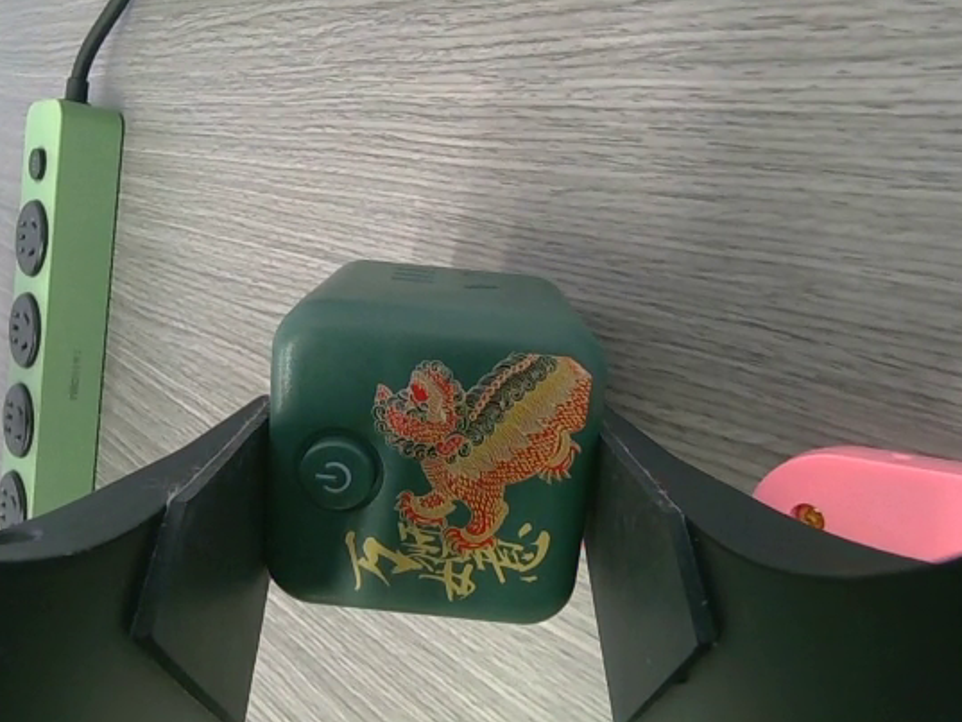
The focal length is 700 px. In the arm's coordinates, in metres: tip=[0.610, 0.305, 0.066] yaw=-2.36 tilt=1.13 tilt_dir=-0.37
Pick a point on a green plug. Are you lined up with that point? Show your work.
Green plug: at (429, 445)
Where the gripper would land if lowered vertically: (534, 409)
Offset right in the picture ≈ 0.024 m (as if seen from straight overhead; perspective puts the point's pixel left of the landing spot)
Offset up in the picture ≈ -0.004 m
Picture right, in the arm's axes = (cos(yaw), sin(yaw)) = (cos(-2.36), sin(-2.36)) = (-0.710, -0.704)
Picture up, in the arm's axes = (-sin(yaw), cos(yaw)) = (0.704, -0.710)
Move = offset right * picture right + offset up * picture up = 0.024 * (-0.710, -0.704) + (-0.004) * (0.704, -0.710) = (-0.020, -0.014) m
Target = tip + move = (0.610, 0.305) + (-0.020, -0.014) = (0.590, 0.291) m
Distance to move = sqrt((-0.020)^2 + (-0.014)^2) = 0.024 m
Lined up (within 0.02 m)? 0.024 >= 0.02, so no
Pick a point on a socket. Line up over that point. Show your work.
Socket: at (49, 310)
Where the gripper would land if lowered vertically: (534, 409)
Offset right in the picture ≈ -0.248 m
Offset up in the picture ≈ 0.040 m
Picture right, in the arm's axes = (cos(yaw), sin(yaw)) = (cos(-2.36), sin(-2.36)) = (-0.710, -0.704)
Picture up, in the arm's axes = (-sin(yaw), cos(yaw)) = (0.704, -0.710)
Move = offset right * picture right + offset up * picture up = -0.248 * (-0.710, -0.704) + 0.040 * (0.704, -0.710) = (0.204, 0.146) m
Target = tip + move = (0.610, 0.305) + (0.204, 0.146) = (0.814, 0.451) m
Distance to move = sqrt(0.204^2 + 0.146^2) = 0.251 m
Lined up to begin with (within 0.02 m)? 0.251 >= 0.02, so no
